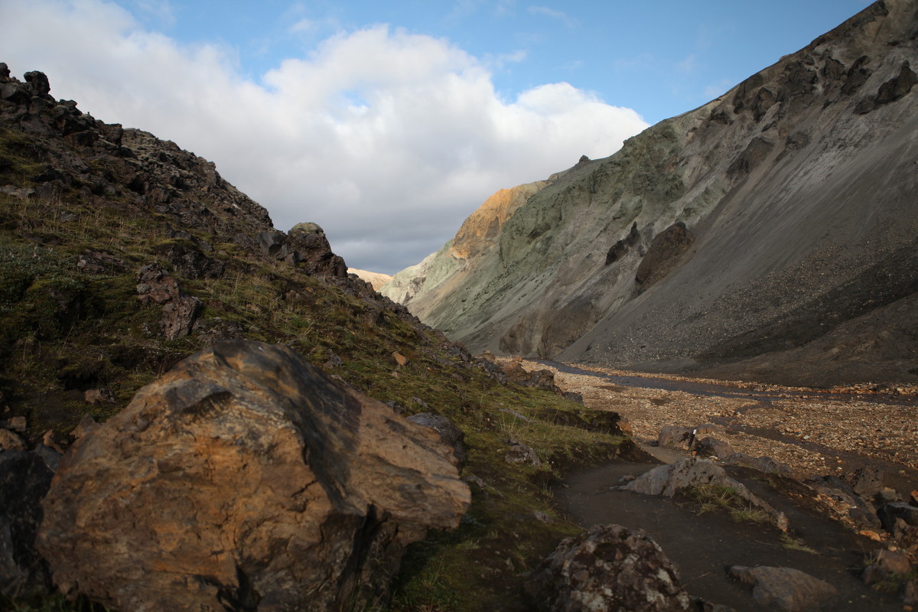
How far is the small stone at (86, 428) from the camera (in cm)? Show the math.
Edge pixels: (93, 418), (74, 439)
Physical span ≈ 22.0 cm
Span in pixels = √((93 - 74)² + (439 - 418)²) = 28 px
Focal length ≈ 500 px
Depth = focal length · physical span / span in pixels = 500 · 22.0 / 28 = 392.9 cm
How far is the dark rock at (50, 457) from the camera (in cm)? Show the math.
Edge pixels: (34, 450), (59, 463)
Physical span ≈ 23.3 cm
Span in pixels = √((59 - 34)² + (463 - 450)²) = 28 px
Depth = focal length · physical span / span in pixels = 500 · 23.3 / 28 = 416.1 cm
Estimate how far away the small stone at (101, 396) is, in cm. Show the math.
Edge pixels: (83, 396), (113, 395)
Physical span ≈ 36.3 cm
Span in pixels = √((113 - 83)² + (396 - 395)²) = 30 px
Depth = focal length · physical span / span in pixels = 500 · 36.3 / 30 = 605.0 cm
